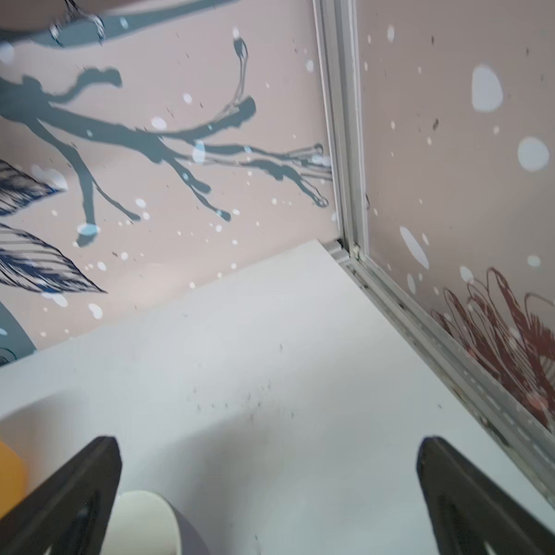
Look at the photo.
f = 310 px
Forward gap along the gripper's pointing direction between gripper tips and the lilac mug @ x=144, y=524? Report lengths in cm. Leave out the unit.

5.0

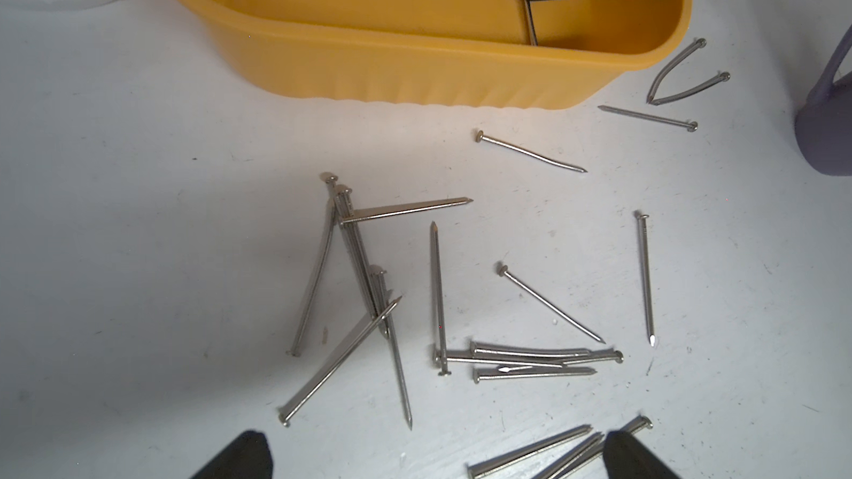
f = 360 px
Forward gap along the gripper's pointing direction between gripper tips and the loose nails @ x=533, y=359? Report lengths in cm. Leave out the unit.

8.4

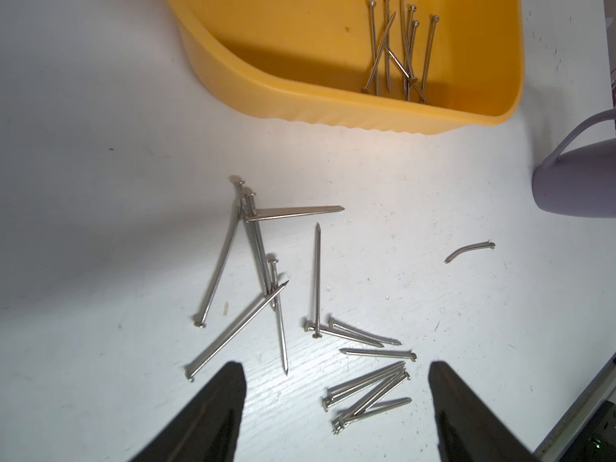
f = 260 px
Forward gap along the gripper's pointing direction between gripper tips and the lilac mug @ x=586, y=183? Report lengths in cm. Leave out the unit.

20.2

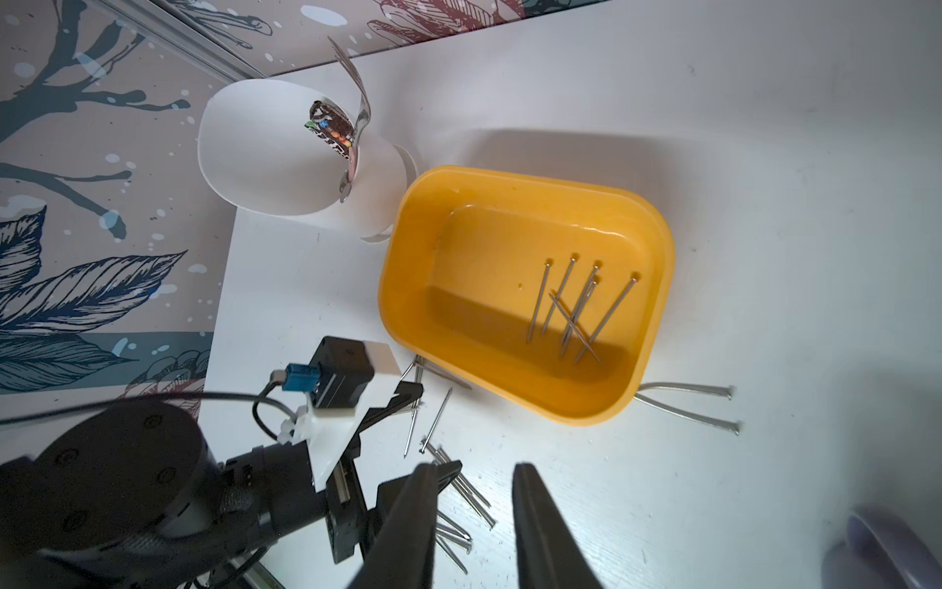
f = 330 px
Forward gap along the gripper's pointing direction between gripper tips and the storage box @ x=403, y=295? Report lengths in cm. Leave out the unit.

25.1

